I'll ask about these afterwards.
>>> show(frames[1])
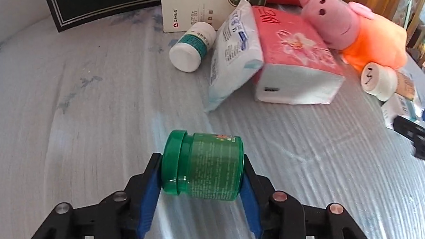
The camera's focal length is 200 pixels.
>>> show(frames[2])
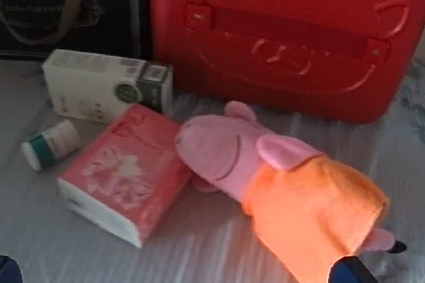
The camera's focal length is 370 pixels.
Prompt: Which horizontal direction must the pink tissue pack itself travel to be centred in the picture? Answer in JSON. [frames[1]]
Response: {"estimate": "left"}

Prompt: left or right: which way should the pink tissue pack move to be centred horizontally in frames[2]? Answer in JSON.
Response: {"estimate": "right"}

